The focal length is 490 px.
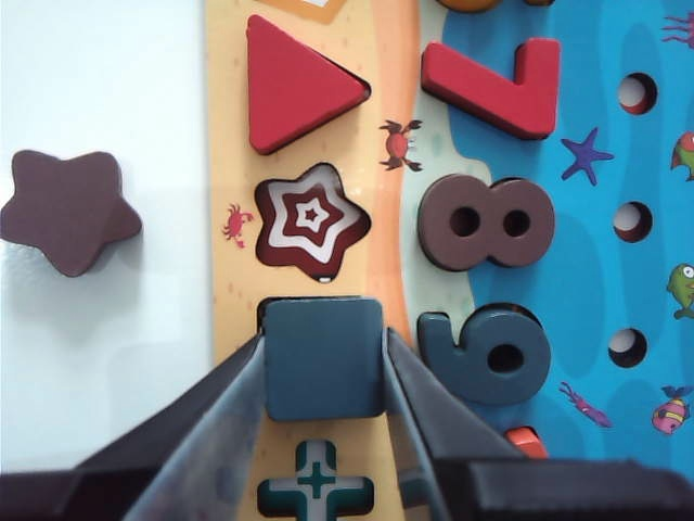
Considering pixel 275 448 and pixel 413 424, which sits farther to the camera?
pixel 275 448

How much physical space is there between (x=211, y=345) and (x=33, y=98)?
0.291 ft

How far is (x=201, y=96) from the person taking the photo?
0.148 m

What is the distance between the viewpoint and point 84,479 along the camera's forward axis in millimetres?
44

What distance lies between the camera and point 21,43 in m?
0.142

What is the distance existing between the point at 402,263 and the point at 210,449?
0.087 meters

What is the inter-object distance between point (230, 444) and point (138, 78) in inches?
4.48

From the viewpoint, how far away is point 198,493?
74mm

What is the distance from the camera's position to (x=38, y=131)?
0.470 ft

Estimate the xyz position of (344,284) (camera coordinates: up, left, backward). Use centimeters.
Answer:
(-0.8, 0.3, -15.0)

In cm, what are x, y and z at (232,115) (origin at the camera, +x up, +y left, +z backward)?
(4.1, 3.5, -14.3)

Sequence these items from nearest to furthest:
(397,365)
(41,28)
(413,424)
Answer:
1. (413,424)
2. (397,365)
3. (41,28)

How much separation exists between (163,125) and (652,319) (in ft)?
0.556

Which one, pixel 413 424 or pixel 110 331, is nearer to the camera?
pixel 413 424

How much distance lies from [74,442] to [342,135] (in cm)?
12.2

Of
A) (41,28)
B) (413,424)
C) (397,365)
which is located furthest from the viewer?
(41,28)

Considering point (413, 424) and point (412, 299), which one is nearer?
point (413, 424)

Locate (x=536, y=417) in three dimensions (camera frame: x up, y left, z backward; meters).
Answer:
(-0.051, -0.059, -0.160)

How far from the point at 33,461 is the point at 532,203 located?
0.168 metres

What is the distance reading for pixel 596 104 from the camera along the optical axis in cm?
16.0

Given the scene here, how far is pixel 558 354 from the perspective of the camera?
0.161m

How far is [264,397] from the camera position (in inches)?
4.30

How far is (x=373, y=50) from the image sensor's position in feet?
0.480
